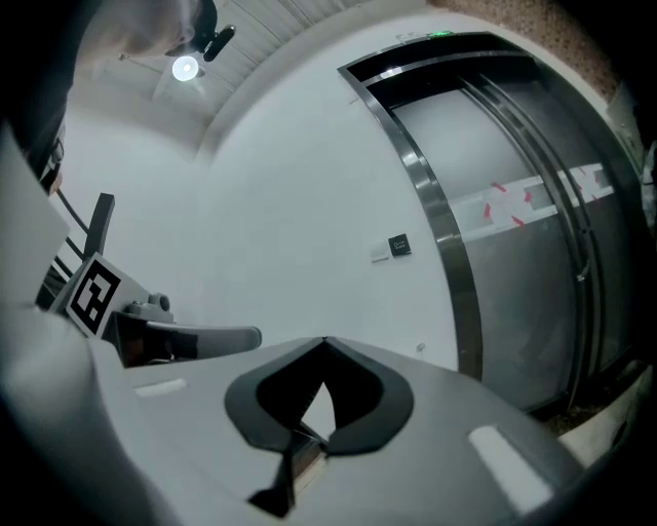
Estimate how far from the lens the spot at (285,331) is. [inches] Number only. 36.8
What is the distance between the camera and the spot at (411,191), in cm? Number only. 65.4
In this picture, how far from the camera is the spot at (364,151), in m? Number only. 0.779
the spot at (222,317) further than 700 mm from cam yes
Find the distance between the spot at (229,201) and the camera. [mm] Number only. 1423
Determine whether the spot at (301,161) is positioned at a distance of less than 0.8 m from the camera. no
